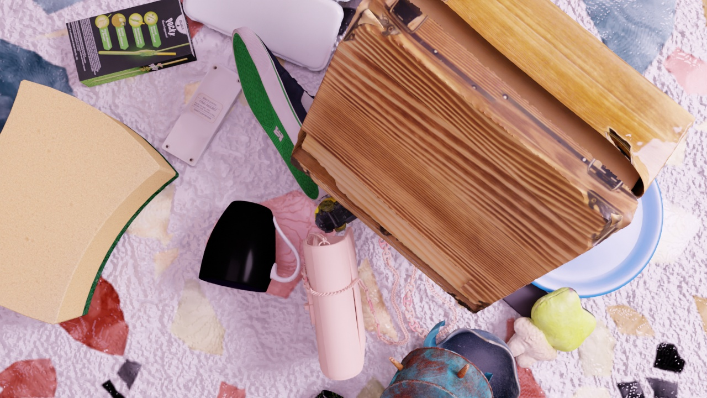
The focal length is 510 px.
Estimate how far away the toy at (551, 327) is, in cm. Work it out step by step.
Opposite edges: (512, 355), (592, 315)
Physical span ≈ 11.3 cm
Apparent span = √((592 - 512)² + (355 - 315)²) = 89 px
Depth = focal length × physical span / apparent span = 510 × 11.3 / 89 = 64.8 cm
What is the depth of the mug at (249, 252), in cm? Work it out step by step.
Opposite edges: (200, 268), (300, 268)
Physical span ≈ 12.4 cm
Apparent span = 300 - 200 = 100 px
Depth = focal length × physical span / apparent span = 510 × 12.4 / 100 = 63.2 cm
